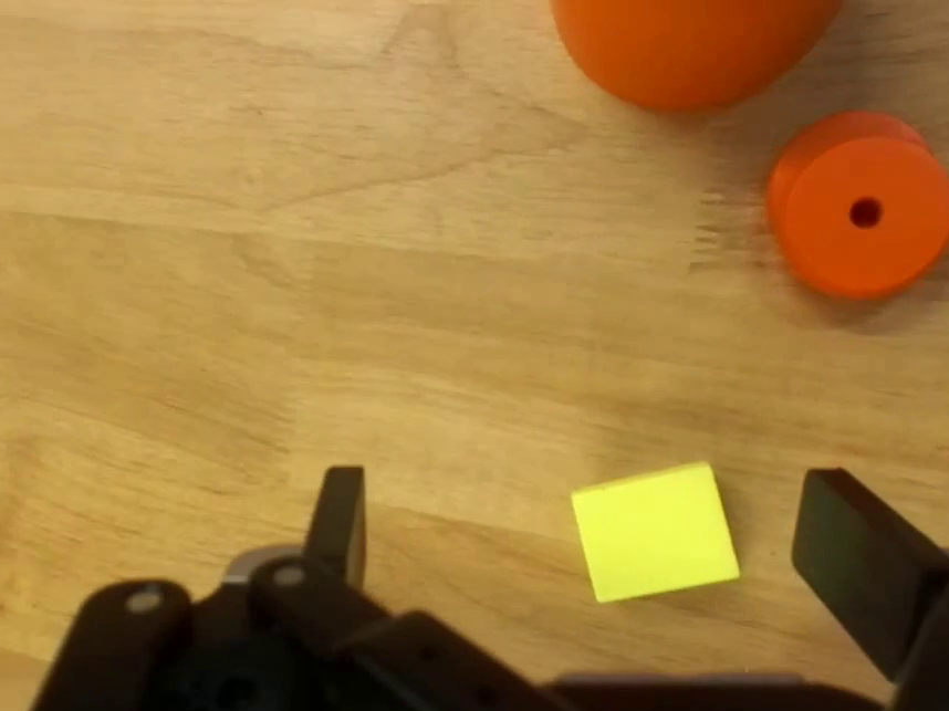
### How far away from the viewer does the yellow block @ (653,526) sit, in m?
0.192

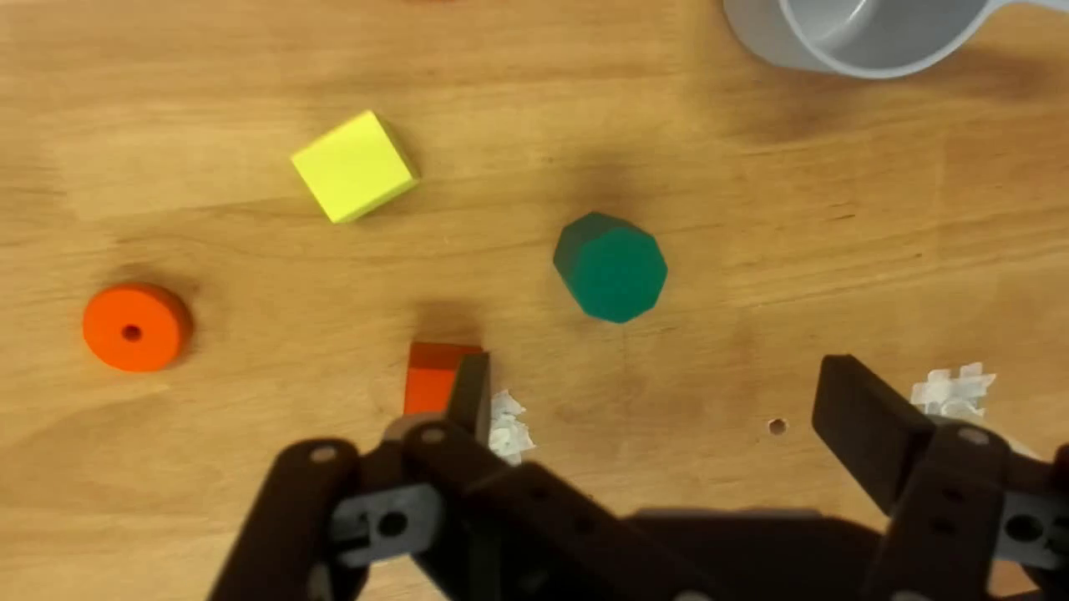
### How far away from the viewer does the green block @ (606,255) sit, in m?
0.231

